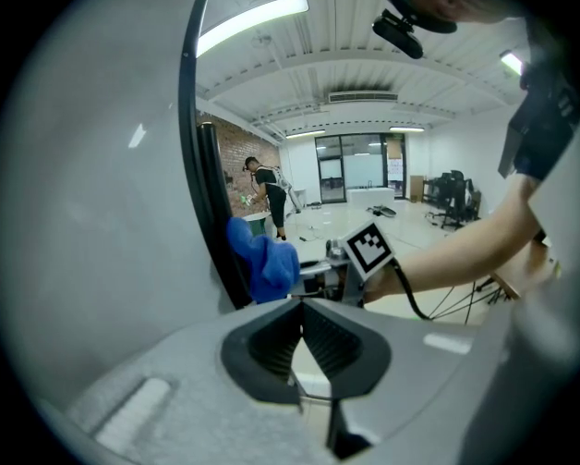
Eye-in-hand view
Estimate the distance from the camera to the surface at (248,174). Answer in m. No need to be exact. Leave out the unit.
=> 2.9
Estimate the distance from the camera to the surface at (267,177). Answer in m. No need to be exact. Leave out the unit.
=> 2.1
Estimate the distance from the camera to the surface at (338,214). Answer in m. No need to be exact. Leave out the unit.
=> 3.7
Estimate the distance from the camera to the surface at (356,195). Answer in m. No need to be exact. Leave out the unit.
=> 3.9
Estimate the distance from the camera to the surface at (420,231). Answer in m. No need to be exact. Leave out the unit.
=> 2.0
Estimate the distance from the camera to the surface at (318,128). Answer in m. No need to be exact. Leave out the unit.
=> 3.9
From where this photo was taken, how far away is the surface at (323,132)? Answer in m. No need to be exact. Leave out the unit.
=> 4.0
